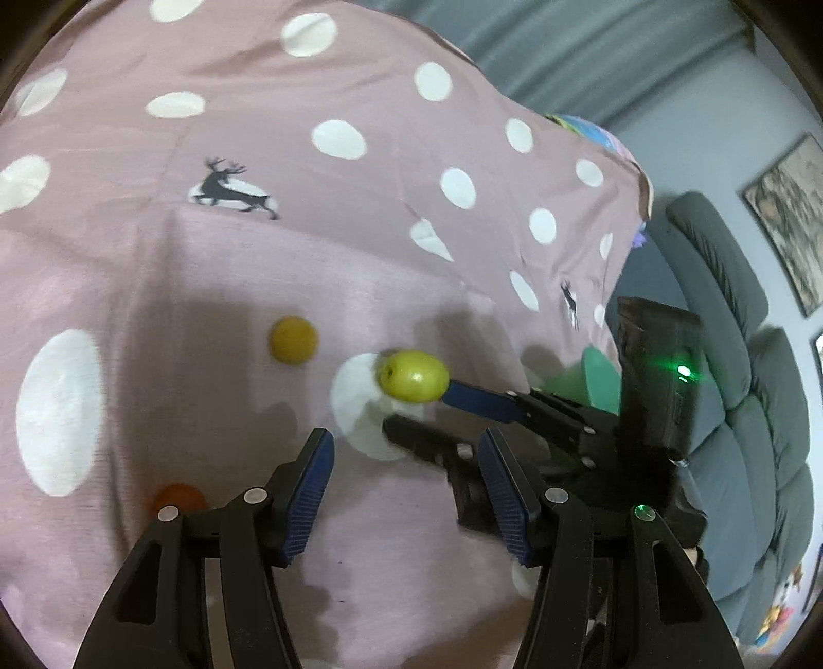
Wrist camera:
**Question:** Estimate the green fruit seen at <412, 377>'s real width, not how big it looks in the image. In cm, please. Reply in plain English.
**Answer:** The real-world width of the green fruit seen at <412, 377> is close to 4.4 cm.

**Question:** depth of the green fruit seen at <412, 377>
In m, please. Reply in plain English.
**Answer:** From the lens, the green fruit seen at <412, 377> is about 0.188 m away.

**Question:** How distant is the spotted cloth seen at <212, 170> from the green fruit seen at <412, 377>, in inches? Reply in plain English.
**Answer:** The Euclidean distance from the green fruit seen at <412, 377> to the spotted cloth seen at <212, 170> measures 8.9 in.

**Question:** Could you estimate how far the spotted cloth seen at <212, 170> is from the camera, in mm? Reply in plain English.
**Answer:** From where the picture was taken, the spotted cloth seen at <212, 170> is about 188 mm away.

